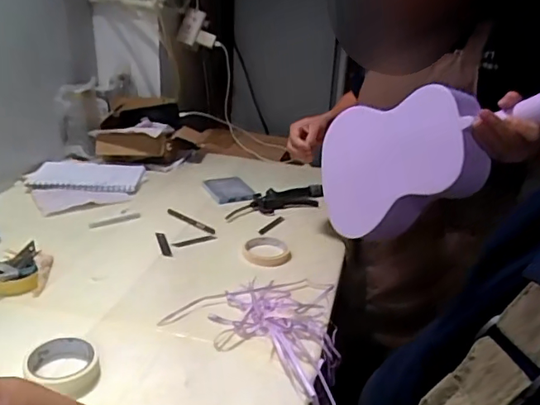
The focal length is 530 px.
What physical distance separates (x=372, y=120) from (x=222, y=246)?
0.384 m

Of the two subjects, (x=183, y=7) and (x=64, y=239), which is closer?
(x=64, y=239)

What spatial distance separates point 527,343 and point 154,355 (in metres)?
0.615

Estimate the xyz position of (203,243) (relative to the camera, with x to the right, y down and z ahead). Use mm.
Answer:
(-127, 78, 1012)

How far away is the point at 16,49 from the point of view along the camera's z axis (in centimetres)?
110.9

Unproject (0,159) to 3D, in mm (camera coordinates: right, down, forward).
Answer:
(-607, -96, 1207)

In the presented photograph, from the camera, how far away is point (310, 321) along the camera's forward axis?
31.41 inches

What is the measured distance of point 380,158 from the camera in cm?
79.8

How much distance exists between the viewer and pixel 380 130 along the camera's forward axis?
30.51 inches

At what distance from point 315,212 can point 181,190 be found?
30.4 cm

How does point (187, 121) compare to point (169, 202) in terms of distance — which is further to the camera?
point (187, 121)

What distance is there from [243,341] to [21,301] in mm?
350

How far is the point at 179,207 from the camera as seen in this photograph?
1.133 meters

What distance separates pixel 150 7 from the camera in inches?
47.77

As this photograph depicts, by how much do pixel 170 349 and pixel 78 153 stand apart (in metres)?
0.711

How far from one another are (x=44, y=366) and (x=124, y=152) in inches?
26.61

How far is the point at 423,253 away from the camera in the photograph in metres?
0.941

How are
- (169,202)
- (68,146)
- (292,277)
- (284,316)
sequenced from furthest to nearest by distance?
(68,146)
(169,202)
(292,277)
(284,316)

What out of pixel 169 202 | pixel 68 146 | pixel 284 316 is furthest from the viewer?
pixel 68 146

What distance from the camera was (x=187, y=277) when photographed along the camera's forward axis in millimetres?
893

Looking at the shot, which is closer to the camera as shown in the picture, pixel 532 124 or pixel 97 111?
pixel 532 124

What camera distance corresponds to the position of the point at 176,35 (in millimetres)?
1280

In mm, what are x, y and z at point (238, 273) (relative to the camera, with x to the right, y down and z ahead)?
(-53, 122, 908)
